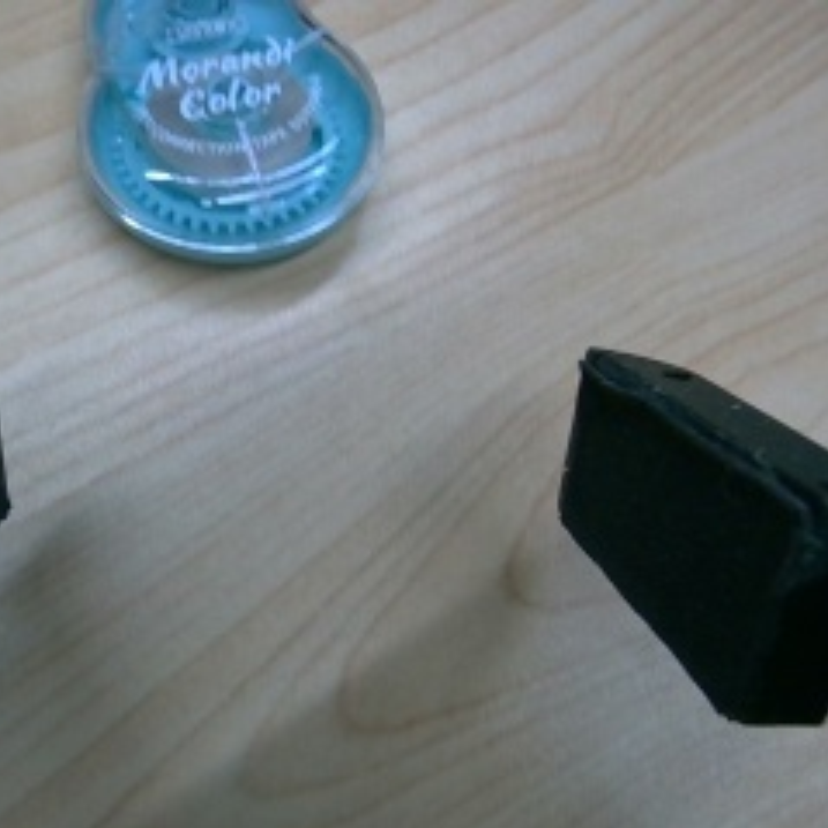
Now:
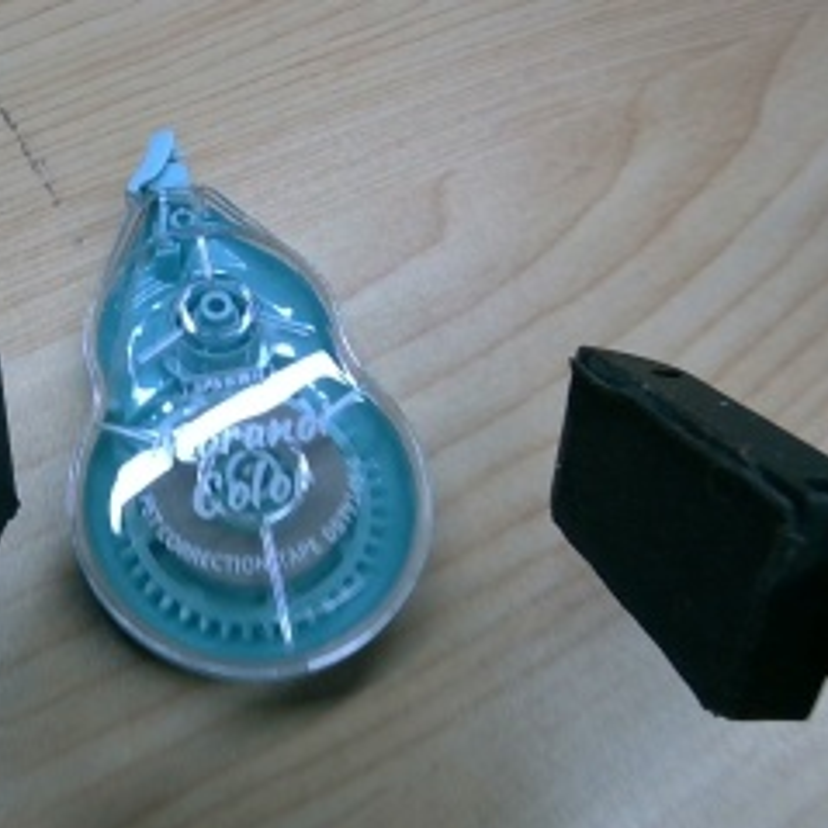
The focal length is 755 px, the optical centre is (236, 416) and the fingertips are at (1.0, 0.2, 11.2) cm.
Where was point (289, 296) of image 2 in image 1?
out of view
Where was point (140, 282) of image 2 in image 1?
out of view
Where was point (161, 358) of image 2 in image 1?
[149, 19]
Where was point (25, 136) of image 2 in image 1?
out of view
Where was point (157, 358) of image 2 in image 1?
[145, 15]
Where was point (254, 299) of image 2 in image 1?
out of view
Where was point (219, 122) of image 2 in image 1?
out of view
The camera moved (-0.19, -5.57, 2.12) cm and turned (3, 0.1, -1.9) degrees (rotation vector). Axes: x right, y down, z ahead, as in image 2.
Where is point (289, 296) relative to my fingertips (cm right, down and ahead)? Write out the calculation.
In image 1: out of view, so can't triangulate
Depth by eye ≈ 12.3 cm
Right of the camera = (x - centre x) × depth / focal length = (289 - 236) × 12.3 / 755 = 0.9 cm
Down from the camera = (y - centre y) × depth / focal length = (296 - 416) × 12.3 / 755 = -2.0 cm
From the fingertips = (right, down, depth) - fingertips = (0.9, -2.0, 12.3) - (1.0, 0.2, 11.2) = (-0.1, -2.2, 1.1) cm
Would closing now pinch that exact spot? no
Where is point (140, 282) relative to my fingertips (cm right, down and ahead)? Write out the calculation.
In image 1: out of view, so can't triangulate
Depth by eye ≈ 12.5 cm
Right of the camera = (x - centre x) × depth / focal length = (140 - 236) × 12.5 / 755 = -1.6 cm
Down from the camera = (y - centre y) × depth / focal length = (282 - 416) × 12.5 / 755 = -2.2 cm
From the fingertips = (right, down, depth) - fingertips = (-1.6, -2.2, 12.5) - (1.0, 0.2, 11.2) = (-2.6, -2.4, 1.3) cm
Would closing now pinch that exact spot? no
